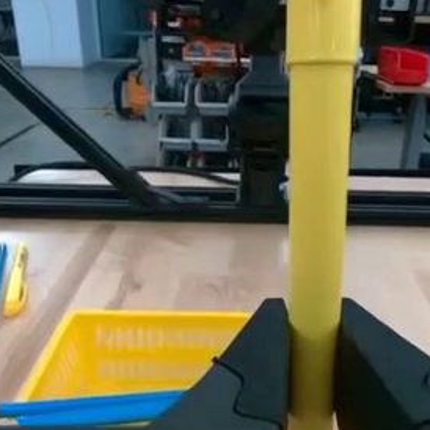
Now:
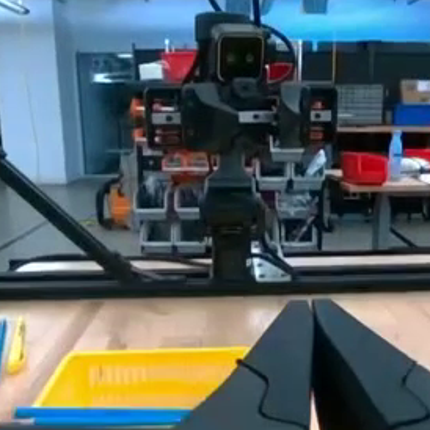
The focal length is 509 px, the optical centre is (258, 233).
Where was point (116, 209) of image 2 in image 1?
[134, 98]
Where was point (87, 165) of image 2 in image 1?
[104, 47]
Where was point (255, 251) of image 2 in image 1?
[289, 174]
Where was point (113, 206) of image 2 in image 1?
[131, 95]
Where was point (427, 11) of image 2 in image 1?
out of view
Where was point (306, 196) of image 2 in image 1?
hidden
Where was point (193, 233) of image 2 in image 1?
[214, 130]
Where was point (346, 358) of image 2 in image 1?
on the gripper
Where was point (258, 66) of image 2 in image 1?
out of view
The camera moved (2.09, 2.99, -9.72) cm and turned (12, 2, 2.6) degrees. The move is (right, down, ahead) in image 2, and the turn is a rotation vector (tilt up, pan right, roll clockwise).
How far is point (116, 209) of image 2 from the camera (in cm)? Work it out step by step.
Same point in image 1: (134, 98)
Lens distortion: small
Without the rotation = (134, 98) rotated by (-12, -2, -2.6) degrees = (116, 213)
Shift in y = 213 − 209 = 4 px, too small to triangulate
Estimated depth ≈ 383.1 cm
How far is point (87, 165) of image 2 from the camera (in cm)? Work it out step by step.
Same point in image 1: (104, 47)
Lens distortion: small
Without the rotation = (104, 47) rotated by (-12, -2, -2.6) degrees = (87, 167)
Shift in y = 167 − 165 = 2 px, too small to triangulate
Estimated depth ≈ 523.5 cm
